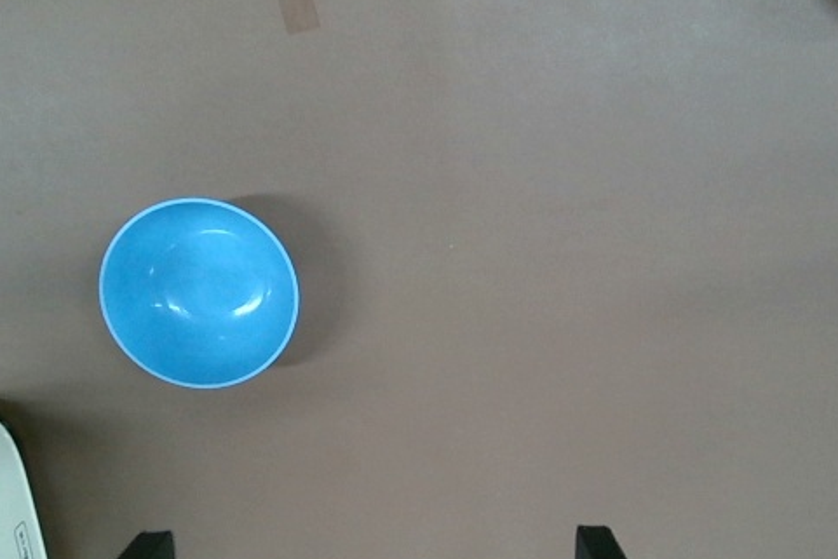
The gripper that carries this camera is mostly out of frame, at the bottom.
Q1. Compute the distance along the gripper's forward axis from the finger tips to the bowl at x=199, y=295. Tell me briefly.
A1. The bowl: 34.1 cm.

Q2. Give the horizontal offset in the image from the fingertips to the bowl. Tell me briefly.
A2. That's 15.6 cm to the left.

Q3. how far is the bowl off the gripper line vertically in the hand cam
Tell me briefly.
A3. Estimate: 2.6 cm up.

